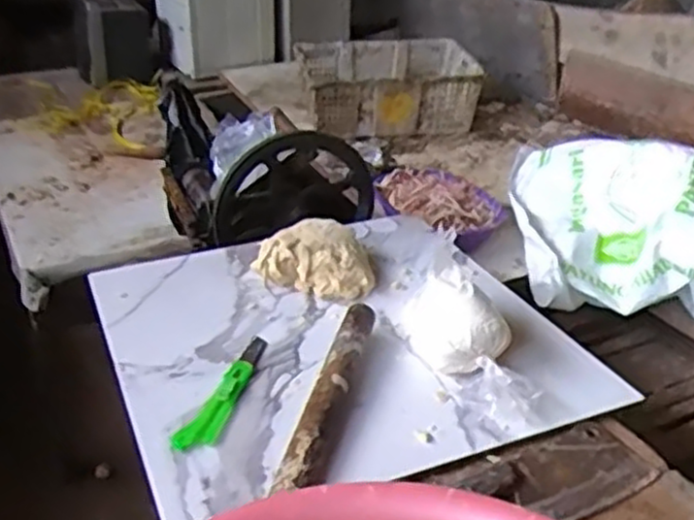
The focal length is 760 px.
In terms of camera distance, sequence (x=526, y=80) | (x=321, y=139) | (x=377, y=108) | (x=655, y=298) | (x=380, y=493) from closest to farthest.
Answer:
(x=380, y=493)
(x=321, y=139)
(x=655, y=298)
(x=377, y=108)
(x=526, y=80)

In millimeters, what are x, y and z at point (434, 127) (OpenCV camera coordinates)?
(231, -352, 2025)

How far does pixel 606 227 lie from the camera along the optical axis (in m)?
1.39

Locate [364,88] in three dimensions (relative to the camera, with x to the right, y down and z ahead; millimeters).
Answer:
(44, -436, 1934)

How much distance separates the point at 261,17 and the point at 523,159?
4.111 feet

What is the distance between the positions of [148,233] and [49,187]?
1.258 ft

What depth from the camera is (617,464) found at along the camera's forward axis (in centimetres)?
72.2

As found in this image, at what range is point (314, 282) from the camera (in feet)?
3.11

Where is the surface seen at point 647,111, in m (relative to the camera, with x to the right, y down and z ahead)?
(0.764, -0.379, 1.961)

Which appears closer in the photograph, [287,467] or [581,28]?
[287,467]

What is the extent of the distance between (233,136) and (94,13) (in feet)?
4.30

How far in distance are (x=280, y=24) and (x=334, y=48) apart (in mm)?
330

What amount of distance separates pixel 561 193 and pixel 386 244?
533mm

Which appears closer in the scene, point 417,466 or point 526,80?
point 417,466

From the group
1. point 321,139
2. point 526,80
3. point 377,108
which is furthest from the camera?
point 526,80

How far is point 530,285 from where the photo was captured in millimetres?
1357

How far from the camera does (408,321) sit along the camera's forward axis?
89.0cm

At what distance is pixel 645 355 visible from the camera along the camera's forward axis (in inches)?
58.95

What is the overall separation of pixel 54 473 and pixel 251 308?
1.02 metres

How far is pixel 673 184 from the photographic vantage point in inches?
53.56

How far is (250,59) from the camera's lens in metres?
2.51

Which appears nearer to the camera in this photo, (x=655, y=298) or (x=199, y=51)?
(x=655, y=298)

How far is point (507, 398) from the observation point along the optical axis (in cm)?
76.1
